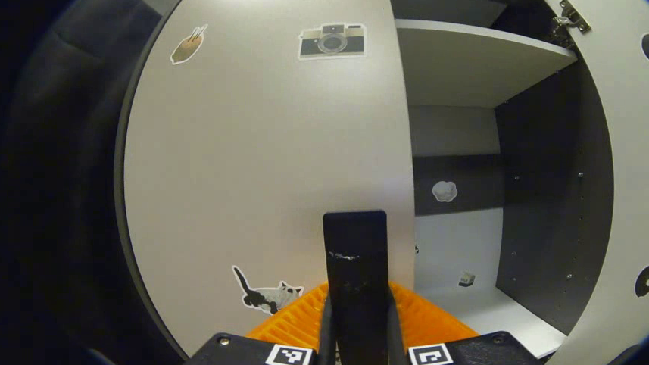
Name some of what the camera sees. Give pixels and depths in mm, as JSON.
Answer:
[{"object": "black upright handle", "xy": [354, 255], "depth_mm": 108}]

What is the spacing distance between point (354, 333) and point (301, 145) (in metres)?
0.126

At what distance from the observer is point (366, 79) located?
0.447 ft

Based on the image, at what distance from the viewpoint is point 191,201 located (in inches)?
6.16

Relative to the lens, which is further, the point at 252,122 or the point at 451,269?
the point at 451,269

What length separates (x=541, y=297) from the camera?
0.223 meters

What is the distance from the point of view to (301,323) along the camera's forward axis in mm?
93

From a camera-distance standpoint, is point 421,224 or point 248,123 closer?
point 248,123

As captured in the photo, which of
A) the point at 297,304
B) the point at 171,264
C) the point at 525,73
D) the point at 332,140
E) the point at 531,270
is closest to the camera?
the point at 297,304

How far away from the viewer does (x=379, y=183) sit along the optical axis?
135mm

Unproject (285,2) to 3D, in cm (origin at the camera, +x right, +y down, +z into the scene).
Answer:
(-4.1, -17.0, 14.9)

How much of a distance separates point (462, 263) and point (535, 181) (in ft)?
0.781

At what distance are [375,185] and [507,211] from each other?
39.3 cm

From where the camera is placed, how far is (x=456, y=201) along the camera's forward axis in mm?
401

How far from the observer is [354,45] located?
0.138 metres

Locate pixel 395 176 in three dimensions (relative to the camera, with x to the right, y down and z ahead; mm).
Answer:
(40, -4, 133)

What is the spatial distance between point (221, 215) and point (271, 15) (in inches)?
7.02

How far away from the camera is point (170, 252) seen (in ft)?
0.531
